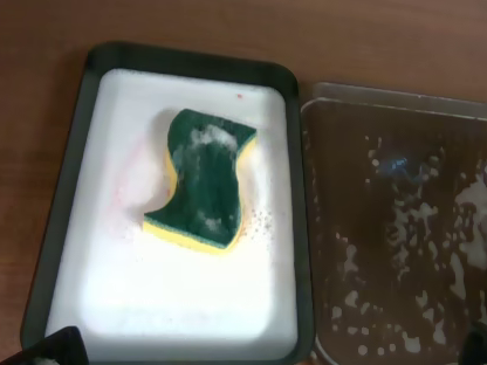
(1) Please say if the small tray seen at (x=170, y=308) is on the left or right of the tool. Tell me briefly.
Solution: Looks like left.
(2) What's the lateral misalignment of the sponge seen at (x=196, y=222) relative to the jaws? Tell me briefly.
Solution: Looks like 58 mm to the left.
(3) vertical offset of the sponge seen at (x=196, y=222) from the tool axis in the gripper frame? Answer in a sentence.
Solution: The up/down offset of the sponge seen at (x=196, y=222) from the tool axis, in the gripper frame, is 59 mm down.
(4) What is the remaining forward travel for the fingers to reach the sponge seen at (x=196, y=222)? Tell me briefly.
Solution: The sponge seen at (x=196, y=222): 176 mm.
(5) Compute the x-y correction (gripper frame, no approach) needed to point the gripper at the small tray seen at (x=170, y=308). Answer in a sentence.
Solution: Go 76 mm to the left and 113 mm down.
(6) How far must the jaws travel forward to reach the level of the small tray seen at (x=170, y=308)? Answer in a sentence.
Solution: That'd be 146 mm.
